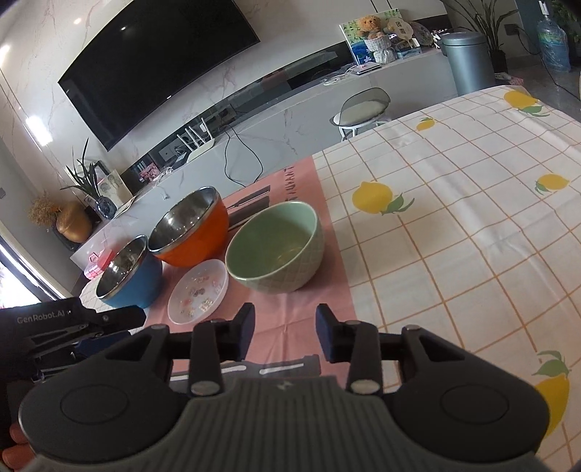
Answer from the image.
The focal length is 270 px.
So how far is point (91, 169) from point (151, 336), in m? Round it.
That's roughly 2.08 m.
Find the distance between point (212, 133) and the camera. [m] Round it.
It's roughly 1.49 m from the lens.
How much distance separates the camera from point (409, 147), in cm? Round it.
Somewhere near 33 cm.
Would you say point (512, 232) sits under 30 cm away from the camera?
yep
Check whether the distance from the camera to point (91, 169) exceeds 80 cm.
yep
